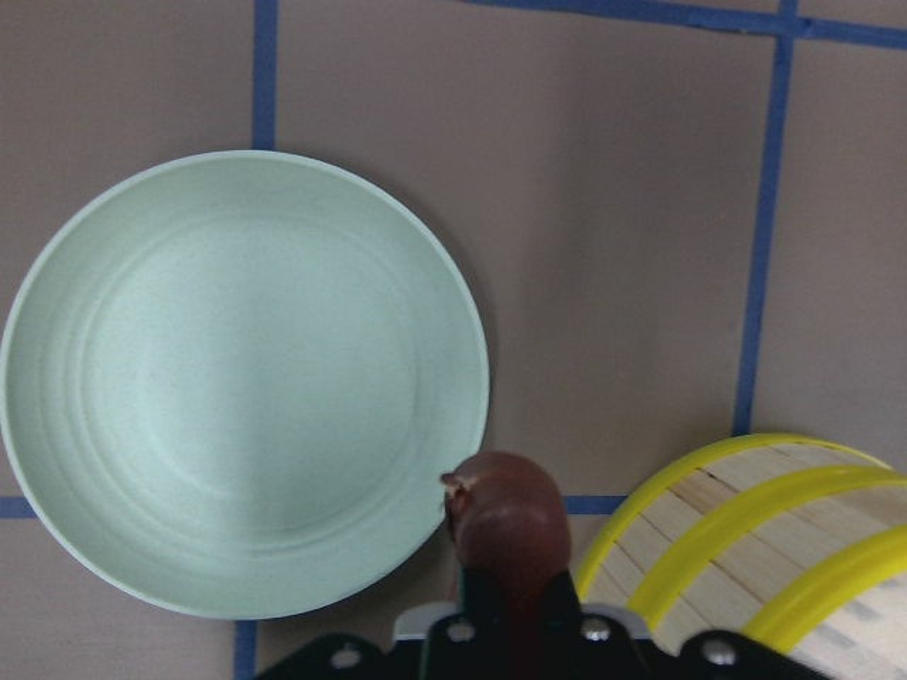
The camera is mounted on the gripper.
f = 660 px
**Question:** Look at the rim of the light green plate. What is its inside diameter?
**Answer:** 19.1 cm

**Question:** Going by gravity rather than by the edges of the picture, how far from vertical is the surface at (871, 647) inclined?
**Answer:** 88 deg

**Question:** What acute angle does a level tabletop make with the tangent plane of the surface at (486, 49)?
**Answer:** 0 deg

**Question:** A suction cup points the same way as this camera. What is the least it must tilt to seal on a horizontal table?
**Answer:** 9 deg

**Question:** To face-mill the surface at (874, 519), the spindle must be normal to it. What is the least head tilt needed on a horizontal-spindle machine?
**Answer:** 1 deg

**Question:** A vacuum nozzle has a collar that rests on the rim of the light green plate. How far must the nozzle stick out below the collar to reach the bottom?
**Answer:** 2.2 cm

